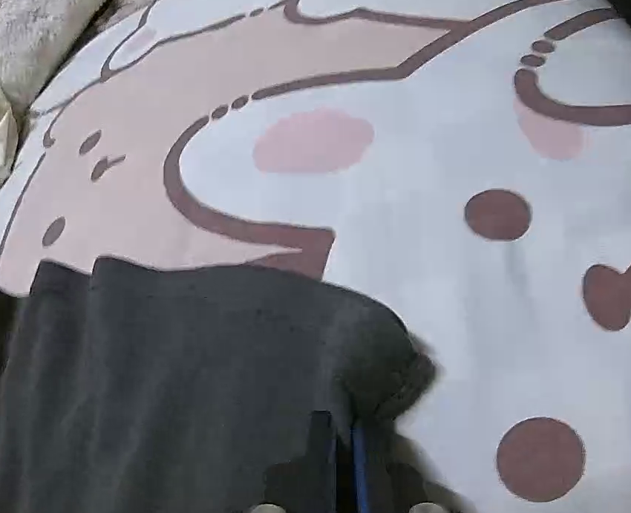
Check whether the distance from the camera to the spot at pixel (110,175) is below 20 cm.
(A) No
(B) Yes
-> A
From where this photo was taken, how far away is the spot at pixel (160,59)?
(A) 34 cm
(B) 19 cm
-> A
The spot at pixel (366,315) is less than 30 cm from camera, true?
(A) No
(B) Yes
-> B
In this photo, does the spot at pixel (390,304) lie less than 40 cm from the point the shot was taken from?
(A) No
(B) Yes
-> B
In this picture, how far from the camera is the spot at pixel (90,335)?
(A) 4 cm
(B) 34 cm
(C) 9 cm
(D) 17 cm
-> D
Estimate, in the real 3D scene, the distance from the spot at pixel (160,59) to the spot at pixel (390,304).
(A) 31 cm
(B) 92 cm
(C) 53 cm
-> A
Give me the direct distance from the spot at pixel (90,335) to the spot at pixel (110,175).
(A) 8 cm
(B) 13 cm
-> B
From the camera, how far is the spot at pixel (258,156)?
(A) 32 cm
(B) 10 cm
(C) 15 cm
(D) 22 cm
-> D
